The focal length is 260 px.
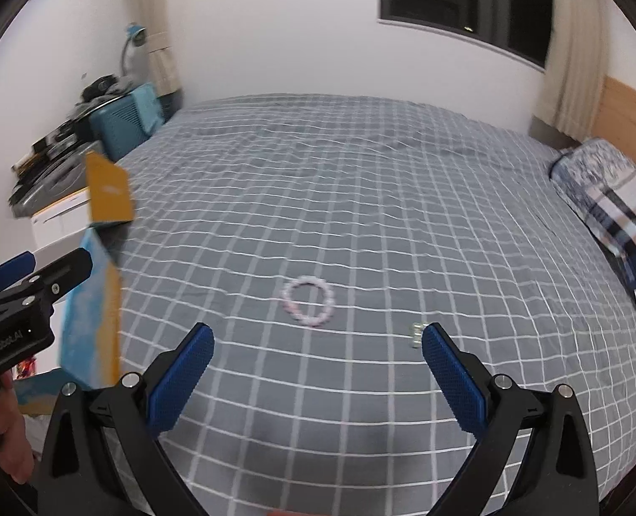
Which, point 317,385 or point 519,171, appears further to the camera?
point 519,171

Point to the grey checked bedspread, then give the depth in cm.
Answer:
(356, 199), 52.1 cm

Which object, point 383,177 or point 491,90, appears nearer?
point 383,177

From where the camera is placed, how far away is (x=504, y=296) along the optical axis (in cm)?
32.6

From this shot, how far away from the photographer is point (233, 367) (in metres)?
0.27

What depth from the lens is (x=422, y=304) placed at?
0.33 metres

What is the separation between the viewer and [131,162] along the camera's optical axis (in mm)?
713

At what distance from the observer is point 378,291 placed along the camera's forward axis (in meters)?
0.34

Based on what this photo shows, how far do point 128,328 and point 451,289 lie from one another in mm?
472

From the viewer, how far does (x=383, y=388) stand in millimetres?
254

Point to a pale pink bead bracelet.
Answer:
[308,300]

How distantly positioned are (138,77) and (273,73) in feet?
2.29

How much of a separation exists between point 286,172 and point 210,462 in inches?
23.88

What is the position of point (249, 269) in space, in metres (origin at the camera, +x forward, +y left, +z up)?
(0.374, 0.102, -0.017)

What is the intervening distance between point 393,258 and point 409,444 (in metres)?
0.27

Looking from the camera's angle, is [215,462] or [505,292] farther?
[505,292]

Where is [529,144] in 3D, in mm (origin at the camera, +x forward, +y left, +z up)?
(747, -901, 484)

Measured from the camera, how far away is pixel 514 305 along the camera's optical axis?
1.028 ft

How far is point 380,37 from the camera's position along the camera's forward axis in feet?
2.40
